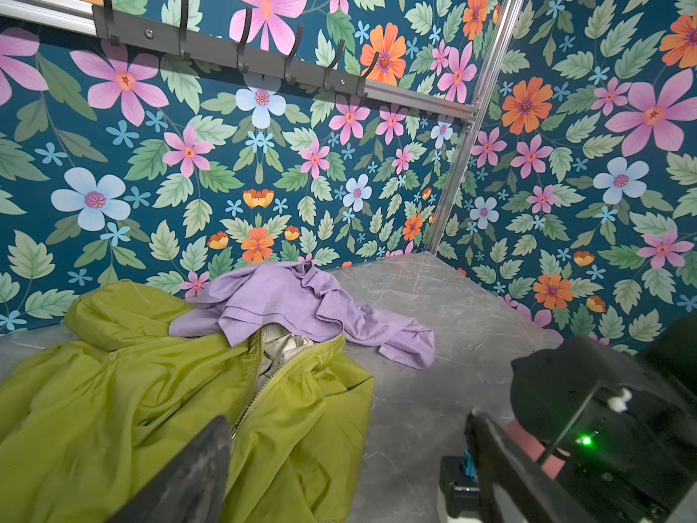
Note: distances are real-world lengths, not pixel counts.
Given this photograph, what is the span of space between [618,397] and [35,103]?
63.3cm

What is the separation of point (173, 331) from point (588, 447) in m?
0.486

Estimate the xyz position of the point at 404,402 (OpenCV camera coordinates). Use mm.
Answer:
(89, 209, 457)

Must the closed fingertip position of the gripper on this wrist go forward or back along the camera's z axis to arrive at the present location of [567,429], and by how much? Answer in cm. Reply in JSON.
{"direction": "forward", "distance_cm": 7.5}

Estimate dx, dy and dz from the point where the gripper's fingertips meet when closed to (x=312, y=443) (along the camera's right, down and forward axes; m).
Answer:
(-0.042, 0.141, 0.235)

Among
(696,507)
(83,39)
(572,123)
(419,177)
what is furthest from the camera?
(419,177)

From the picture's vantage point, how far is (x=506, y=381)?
0.534m

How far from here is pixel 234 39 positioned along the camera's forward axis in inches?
17.66

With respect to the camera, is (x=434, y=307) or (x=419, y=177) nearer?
(x=434, y=307)

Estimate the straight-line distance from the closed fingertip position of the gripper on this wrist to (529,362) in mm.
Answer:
185

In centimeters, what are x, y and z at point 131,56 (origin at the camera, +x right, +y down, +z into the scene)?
(-28.7, -25.5, 39.6)

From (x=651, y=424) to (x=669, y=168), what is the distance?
24.39 inches

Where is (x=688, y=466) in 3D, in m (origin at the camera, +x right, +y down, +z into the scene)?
(0.211, 0.119, 0.174)

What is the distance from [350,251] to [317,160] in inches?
10.22

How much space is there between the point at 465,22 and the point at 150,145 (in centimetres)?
70.1

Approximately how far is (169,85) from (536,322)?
92.9 centimetres

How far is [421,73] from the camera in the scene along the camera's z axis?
0.667 metres

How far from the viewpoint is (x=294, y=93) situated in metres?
0.537

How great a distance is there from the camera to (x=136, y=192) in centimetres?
47.0

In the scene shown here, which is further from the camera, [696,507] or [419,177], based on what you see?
[419,177]

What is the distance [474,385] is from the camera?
512 mm

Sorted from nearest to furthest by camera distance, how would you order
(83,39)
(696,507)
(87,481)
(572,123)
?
(87,481)
(83,39)
(696,507)
(572,123)

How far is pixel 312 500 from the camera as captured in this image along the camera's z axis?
11.64 inches

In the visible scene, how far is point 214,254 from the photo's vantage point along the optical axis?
23.17 inches

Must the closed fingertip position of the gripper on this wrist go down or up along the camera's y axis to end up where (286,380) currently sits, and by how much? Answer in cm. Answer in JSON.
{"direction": "down", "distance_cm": 8.5}

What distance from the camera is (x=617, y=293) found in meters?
0.630

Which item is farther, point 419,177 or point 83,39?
point 419,177
